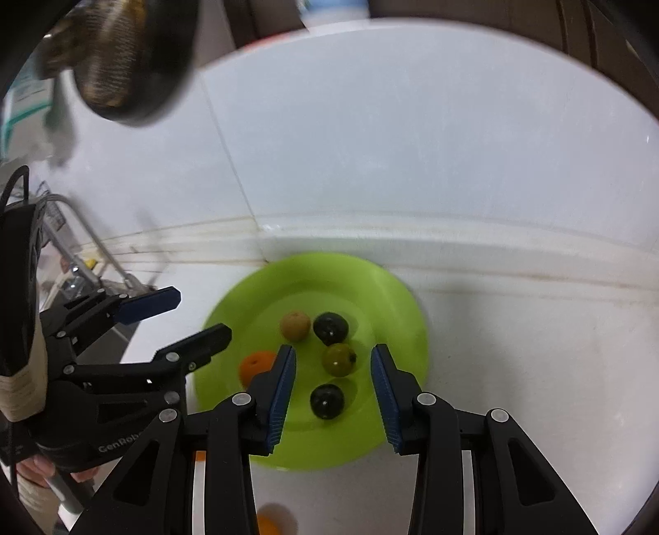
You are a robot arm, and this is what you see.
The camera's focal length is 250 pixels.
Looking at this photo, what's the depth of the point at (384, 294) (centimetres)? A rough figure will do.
roughly 24 centimetres
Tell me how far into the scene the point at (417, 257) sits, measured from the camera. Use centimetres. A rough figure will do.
roughly 26 centimetres
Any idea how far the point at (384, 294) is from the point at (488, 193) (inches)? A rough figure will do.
roughly 6 inches
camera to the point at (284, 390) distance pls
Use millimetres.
roughly 92 millimetres
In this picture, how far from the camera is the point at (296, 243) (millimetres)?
roughly 284 millimetres
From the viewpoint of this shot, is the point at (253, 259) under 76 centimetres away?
yes
